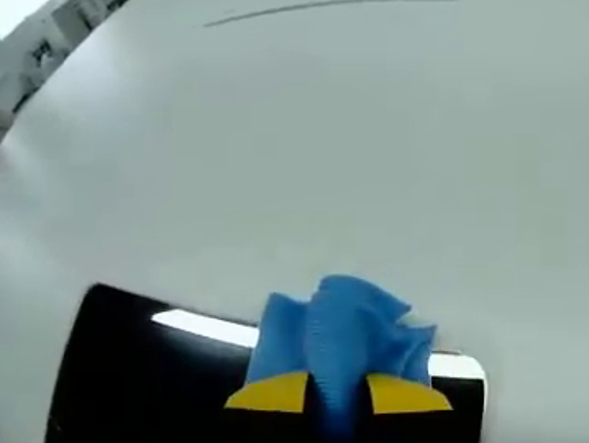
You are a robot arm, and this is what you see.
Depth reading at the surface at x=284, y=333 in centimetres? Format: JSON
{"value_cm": 11.9}
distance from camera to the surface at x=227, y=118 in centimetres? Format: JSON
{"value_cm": 24.6}
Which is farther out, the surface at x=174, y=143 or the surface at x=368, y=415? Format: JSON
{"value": "surface at x=174, y=143"}
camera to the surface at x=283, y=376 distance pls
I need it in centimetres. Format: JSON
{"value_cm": 9.9}
